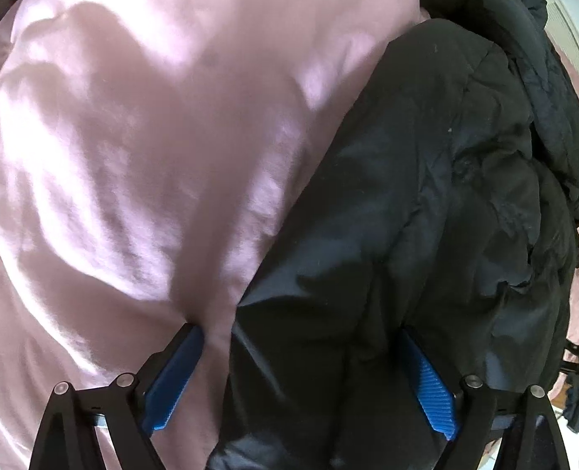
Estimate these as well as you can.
The picture puts the surface at column 408, row 232 at a depth of 10.6 centimetres.
In this image, the depth of the surface at column 121, row 172 is roughly 9.0 centimetres.
Looking through the camera, the surface at column 443, row 130 is about 10.9 centimetres away.
The surface at column 155, row 337 lies at roughly 10.0 centimetres from the camera.
The surface at column 269, row 289 lies at roughly 9.9 centimetres from the camera.
From the lens, the surface at column 428, row 354 is about 7.8 centimetres away.
